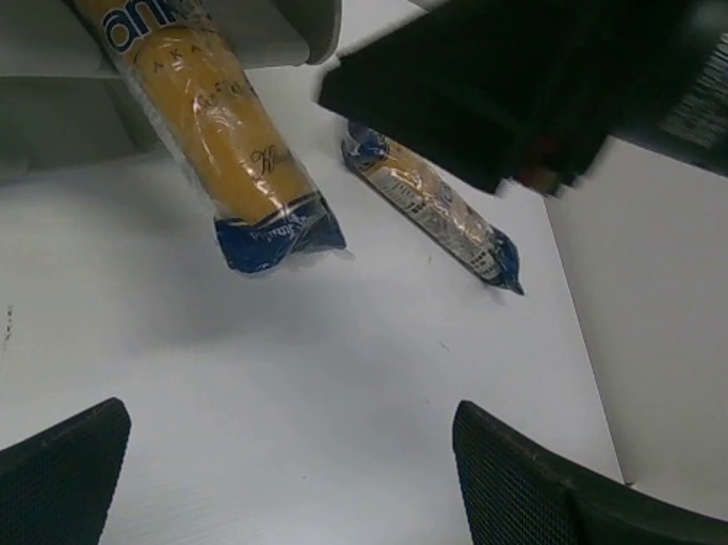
Q: How far is the packet located at x=169, y=51 in front of your fingers, counting only the direction they point? Use a full sentence.
A: The axial distance from the jaws to the packet located at x=169, y=51 is 16.9 cm.
Q: Looking at the image, how far left or right of the fingertips is the packet located at x=169, y=51? Use a full sentence.
A: The off-center distance of the packet located at x=169, y=51 from the gripper centerline is 5.6 cm left.
